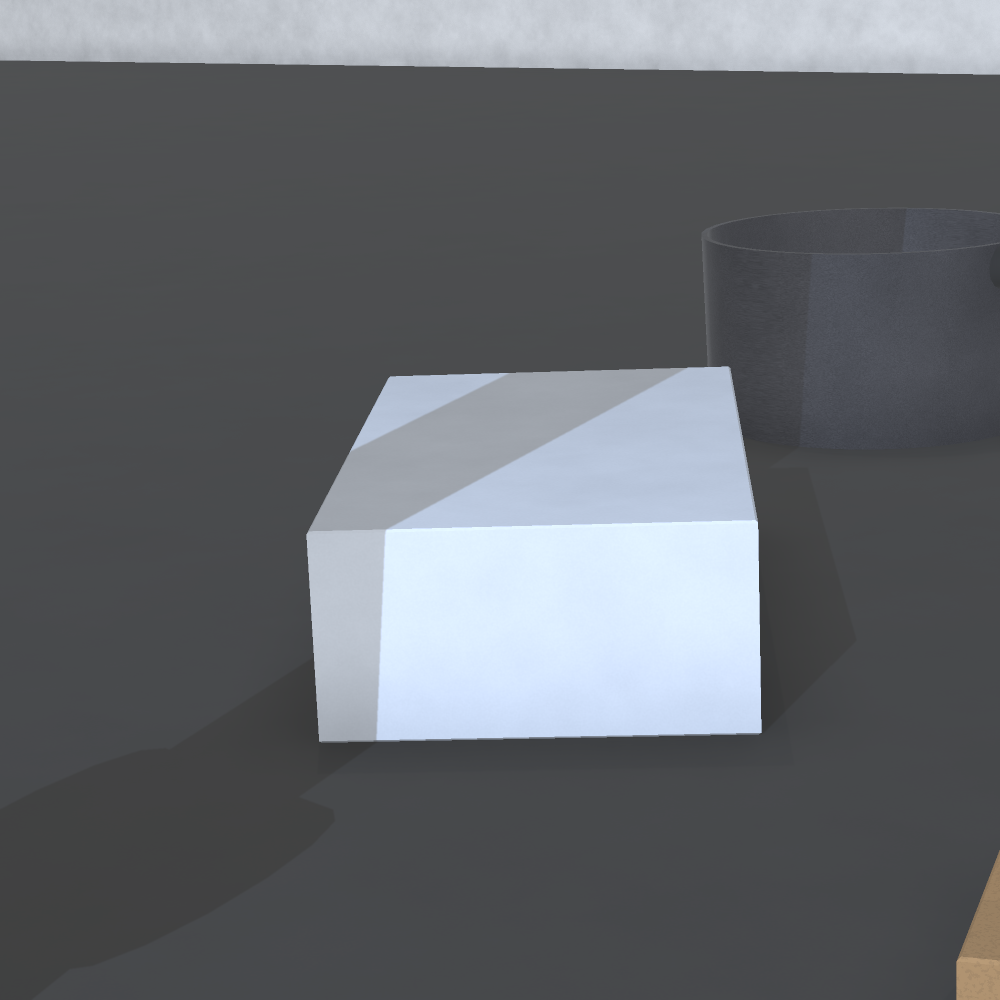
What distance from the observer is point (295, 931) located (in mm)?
650

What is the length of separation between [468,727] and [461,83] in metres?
2.899

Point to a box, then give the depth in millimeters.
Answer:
(540, 561), 775 millimeters

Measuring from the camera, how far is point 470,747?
0.785 m

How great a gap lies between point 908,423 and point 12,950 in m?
0.636

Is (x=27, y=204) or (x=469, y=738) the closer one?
(x=469, y=738)

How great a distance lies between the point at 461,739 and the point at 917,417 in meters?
0.449

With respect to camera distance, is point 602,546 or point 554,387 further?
point 554,387

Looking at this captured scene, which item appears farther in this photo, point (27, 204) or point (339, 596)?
point (27, 204)

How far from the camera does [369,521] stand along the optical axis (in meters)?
0.787

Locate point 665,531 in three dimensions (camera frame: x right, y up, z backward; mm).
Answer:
(52, -10, -770)

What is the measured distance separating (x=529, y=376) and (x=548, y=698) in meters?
0.255

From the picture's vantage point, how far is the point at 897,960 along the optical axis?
0.617 metres

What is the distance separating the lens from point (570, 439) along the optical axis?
0.893 metres

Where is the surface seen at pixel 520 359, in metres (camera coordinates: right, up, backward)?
(0.012, 0.083, -1.439)

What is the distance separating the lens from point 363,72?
12.882 ft

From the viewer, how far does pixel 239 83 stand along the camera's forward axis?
12.457 ft

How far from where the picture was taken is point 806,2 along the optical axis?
352.6 cm
